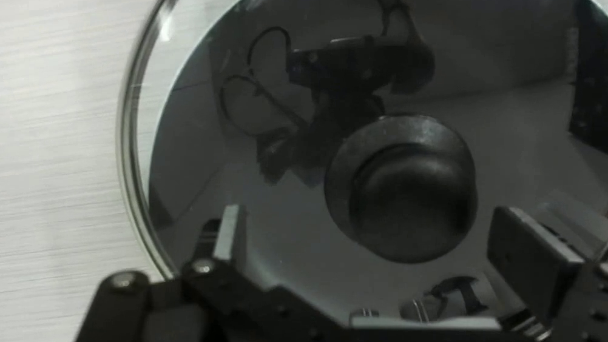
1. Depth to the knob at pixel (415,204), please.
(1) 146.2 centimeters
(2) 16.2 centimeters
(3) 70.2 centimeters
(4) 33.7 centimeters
(2)
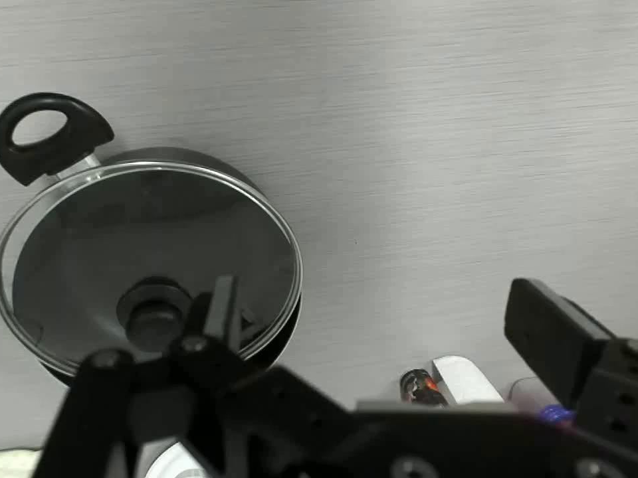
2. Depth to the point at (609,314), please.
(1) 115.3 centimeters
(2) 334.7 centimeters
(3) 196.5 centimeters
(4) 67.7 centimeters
(4)
